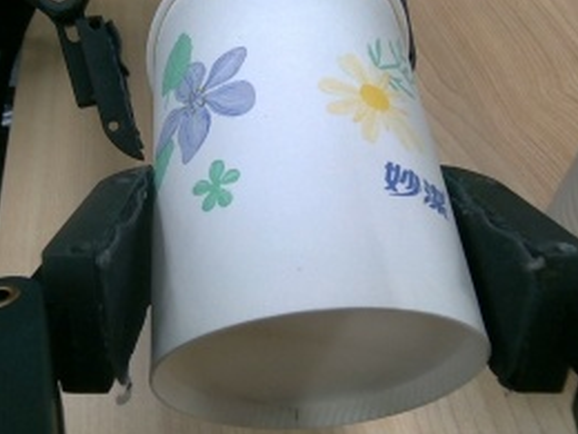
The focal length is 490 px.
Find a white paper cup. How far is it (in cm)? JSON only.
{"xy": [319, 330], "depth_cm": 6.9}
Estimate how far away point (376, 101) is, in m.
0.085
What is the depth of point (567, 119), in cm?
23.4
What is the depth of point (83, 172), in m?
0.270
